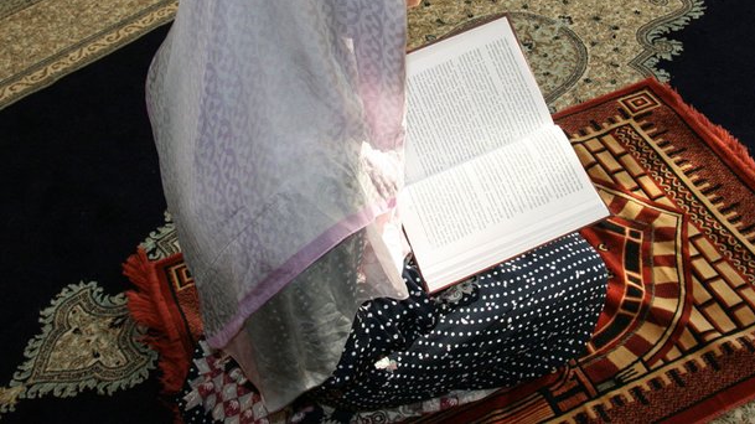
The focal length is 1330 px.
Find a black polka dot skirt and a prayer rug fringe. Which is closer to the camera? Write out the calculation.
Black polka dot skirt: pixel (471, 330), depth ≈ 161.9 cm
Prayer rug fringe: pixel (745, 167), depth ≈ 210.2 cm
Depths: 161.9 < 210.2
Closer to the camera: black polka dot skirt
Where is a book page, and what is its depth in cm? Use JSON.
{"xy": [498, 207], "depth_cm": 162.2}
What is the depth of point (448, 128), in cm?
168.6
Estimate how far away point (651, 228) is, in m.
2.023
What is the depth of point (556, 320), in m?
1.686
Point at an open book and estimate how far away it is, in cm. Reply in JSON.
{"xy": [484, 159], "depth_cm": 166.7}
